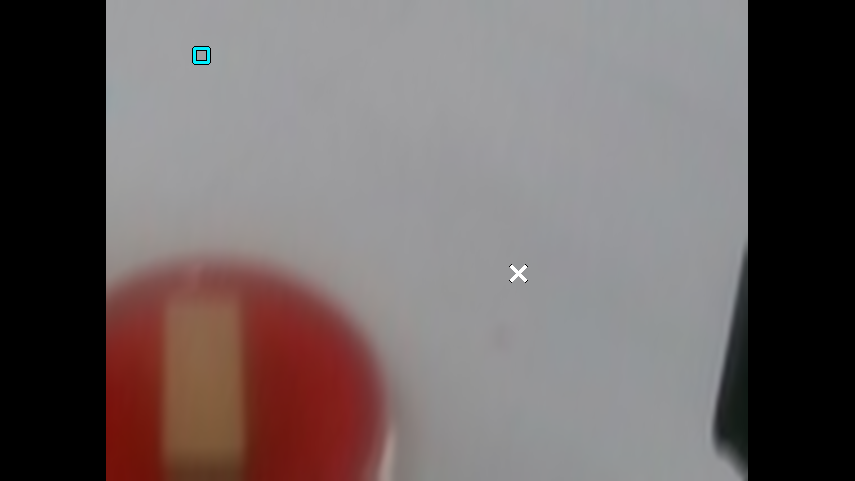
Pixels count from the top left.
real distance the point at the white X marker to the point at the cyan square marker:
11.3 cm
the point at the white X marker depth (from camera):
25.9 cm
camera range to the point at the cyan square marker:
28.3 cm
